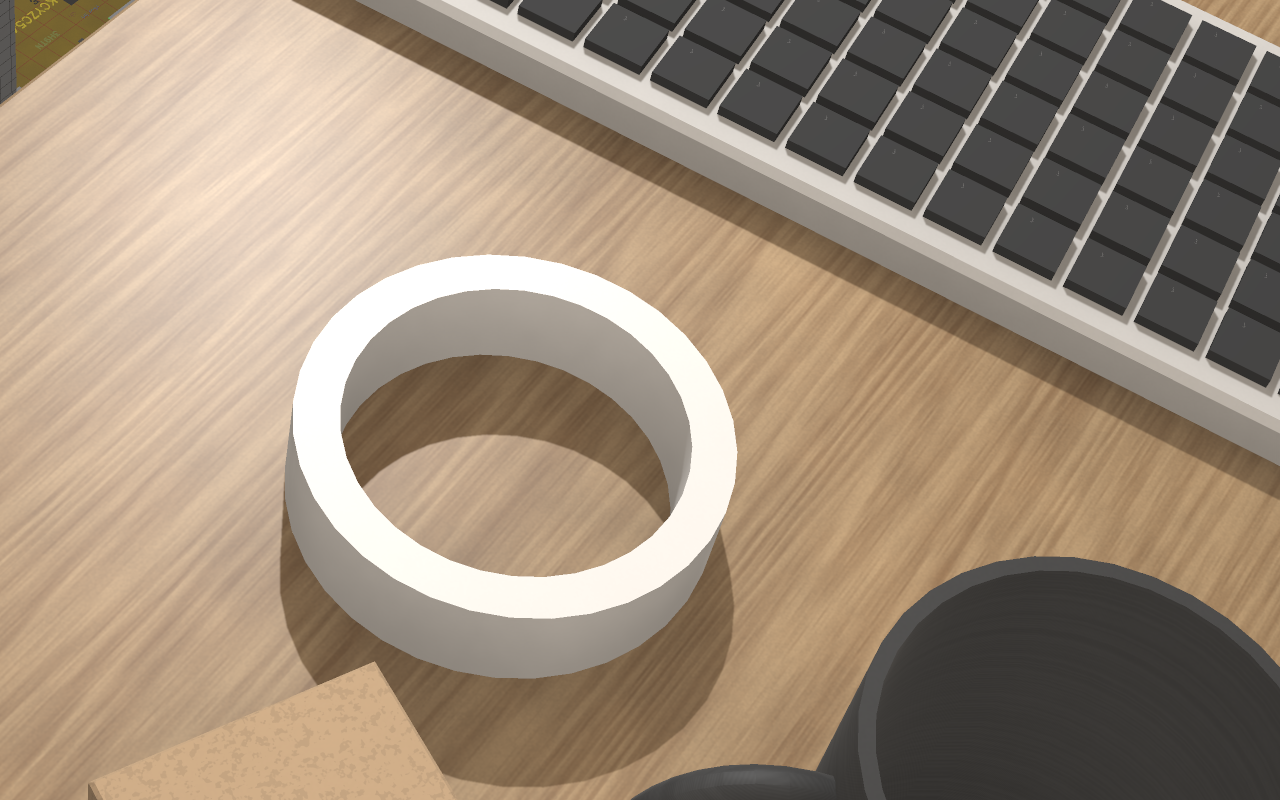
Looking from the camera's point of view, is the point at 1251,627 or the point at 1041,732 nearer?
the point at 1041,732

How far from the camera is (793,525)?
538mm

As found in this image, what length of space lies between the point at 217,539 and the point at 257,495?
14mm

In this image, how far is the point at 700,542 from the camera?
1.642 ft

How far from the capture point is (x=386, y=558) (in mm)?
484

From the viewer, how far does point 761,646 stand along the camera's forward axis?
51.7 centimetres

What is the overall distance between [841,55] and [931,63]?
0.92 inches

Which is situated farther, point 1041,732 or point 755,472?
point 755,472

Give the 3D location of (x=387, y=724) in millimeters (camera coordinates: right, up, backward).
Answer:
(-48, -62, -457)

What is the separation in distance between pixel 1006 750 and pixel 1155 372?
0.454 feet

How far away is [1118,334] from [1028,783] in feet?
0.46

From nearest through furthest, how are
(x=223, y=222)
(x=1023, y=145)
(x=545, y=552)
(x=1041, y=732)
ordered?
(x=1041, y=732)
(x=545, y=552)
(x=223, y=222)
(x=1023, y=145)

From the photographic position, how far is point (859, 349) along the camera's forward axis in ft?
1.88

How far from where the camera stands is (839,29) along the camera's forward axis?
0.61 meters

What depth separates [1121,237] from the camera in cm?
58.8

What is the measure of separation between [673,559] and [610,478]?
45 mm

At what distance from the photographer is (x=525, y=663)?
0.50m

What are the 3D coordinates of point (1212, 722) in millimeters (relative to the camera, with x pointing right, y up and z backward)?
(103, -58, -429)

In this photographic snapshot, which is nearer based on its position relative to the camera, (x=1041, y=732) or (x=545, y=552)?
(x=1041, y=732)

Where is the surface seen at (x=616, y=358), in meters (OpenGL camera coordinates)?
(-0.005, 0.009, -0.540)

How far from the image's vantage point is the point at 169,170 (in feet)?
1.86

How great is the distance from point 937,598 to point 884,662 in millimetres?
17

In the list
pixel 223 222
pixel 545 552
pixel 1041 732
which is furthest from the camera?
pixel 223 222
